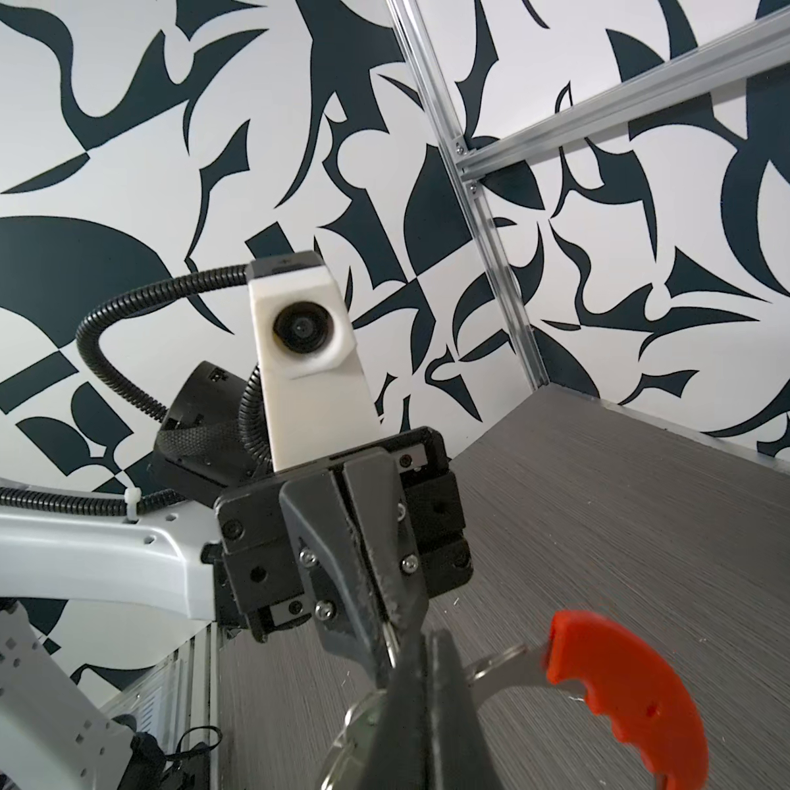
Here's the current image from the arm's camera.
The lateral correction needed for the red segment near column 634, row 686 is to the right.
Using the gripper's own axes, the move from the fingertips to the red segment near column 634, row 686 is 5.6 cm right, 3.0 cm down and 1.1 cm forward.
